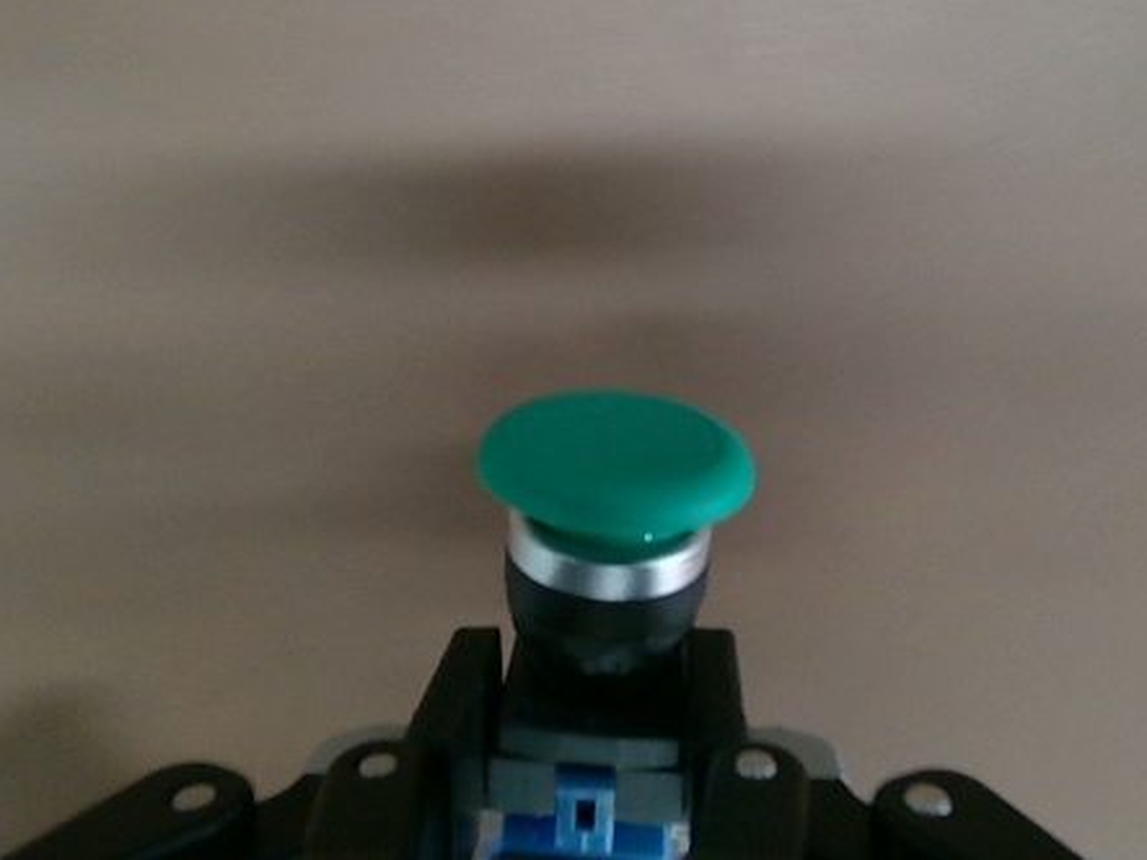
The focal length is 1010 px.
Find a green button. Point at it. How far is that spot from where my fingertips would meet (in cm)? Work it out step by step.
Where the fingertips would meet: at (598, 692), depth ≈ 16.4 cm
Green button: at (620, 472), depth ≈ 14.4 cm
Forward = object depth − fingertip depth = 14.4 − 16.4 = -2.0 cm
Right of the fingertips ≈ 0.4 cm
Down from the fingertips ≈ -3.9 cm
Total distance = √(forward² + right² + down²) = √((-2.0)² + 0.4² + (-3.9)²) = 4.4 cm
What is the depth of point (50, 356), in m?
0.29
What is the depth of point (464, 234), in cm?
27.5
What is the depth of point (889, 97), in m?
0.26
